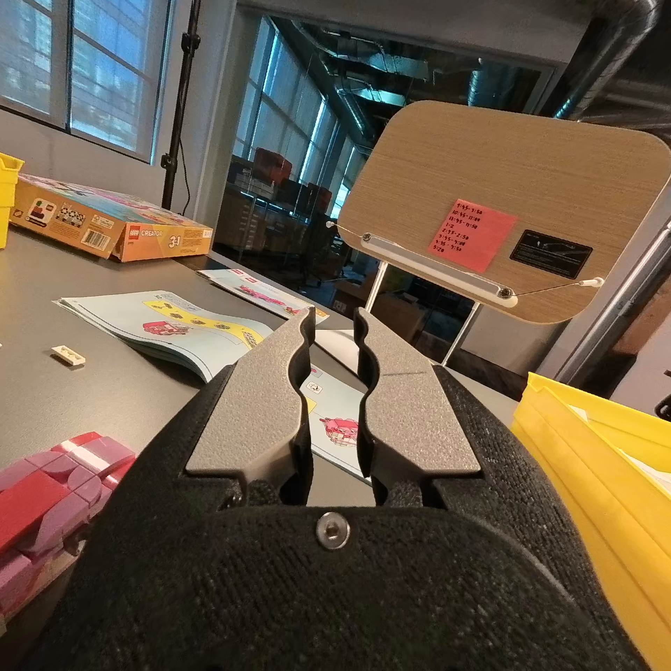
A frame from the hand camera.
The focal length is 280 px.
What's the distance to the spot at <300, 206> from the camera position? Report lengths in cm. 455.6 cm.
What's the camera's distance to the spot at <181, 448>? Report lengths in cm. 6.9 cm.
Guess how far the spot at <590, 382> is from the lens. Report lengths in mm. 2254 mm.
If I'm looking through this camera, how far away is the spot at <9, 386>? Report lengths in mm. 178 mm.
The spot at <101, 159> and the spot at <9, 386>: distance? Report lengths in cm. 343.0 cm.
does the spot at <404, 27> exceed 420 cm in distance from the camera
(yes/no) No.
